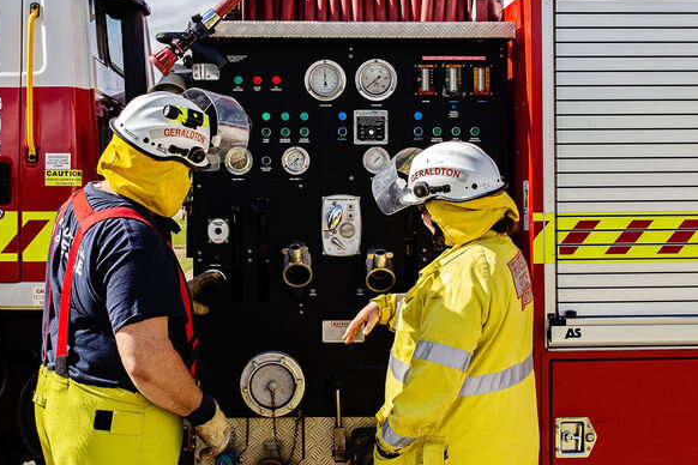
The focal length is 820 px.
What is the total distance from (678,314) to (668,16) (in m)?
1.13

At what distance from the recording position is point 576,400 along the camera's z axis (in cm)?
315

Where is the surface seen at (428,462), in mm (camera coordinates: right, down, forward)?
(249, 721, 2618)

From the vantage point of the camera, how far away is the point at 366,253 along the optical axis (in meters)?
3.29

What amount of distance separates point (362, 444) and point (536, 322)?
0.82 meters

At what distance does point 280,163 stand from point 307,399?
0.95 m

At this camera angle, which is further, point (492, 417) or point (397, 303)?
point (397, 303)

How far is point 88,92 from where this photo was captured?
316 centimetres

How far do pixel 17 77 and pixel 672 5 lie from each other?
2499mm

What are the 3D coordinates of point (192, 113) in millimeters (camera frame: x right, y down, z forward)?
(-489, -372, 2520)

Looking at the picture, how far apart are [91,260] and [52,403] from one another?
472mm

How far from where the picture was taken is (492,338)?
262 centimetres

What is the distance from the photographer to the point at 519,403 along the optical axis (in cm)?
271

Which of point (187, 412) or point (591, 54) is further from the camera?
point (591, 54)

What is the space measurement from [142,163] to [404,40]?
1.26 metres

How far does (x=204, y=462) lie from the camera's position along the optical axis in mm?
3227

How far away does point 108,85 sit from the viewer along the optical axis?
3.55m

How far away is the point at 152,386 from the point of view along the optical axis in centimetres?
234

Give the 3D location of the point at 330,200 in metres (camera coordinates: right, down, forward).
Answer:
(-0.08, -0.13, 3.24)

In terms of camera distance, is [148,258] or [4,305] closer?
[148,258]

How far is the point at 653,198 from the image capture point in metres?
3.15
